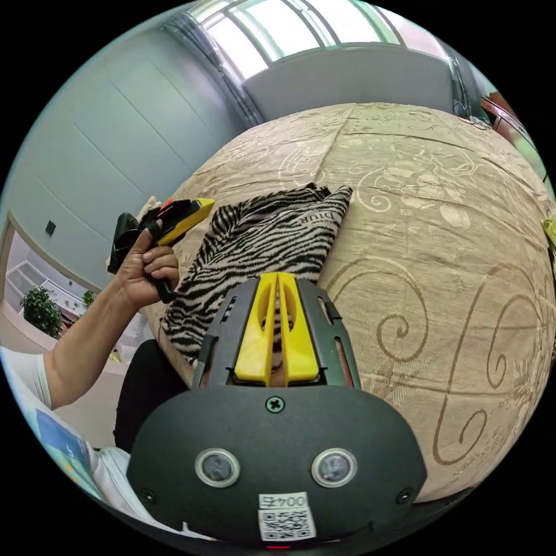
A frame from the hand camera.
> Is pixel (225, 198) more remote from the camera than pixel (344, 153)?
Yes.
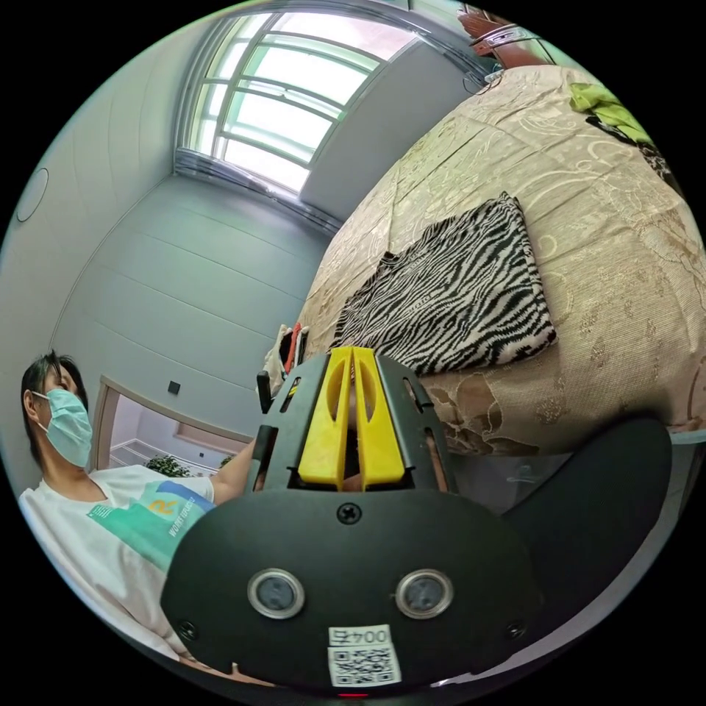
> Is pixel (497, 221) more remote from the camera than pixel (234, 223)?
No.
